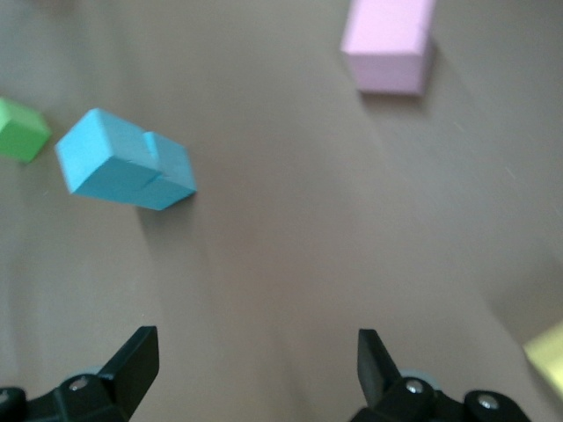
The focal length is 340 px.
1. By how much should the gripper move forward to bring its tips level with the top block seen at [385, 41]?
About 12.9 centimetres.
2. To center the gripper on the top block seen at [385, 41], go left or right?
Right.
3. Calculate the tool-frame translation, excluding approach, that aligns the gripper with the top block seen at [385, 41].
Right: 9.4 centimetres; up: 18.3 centimetres.
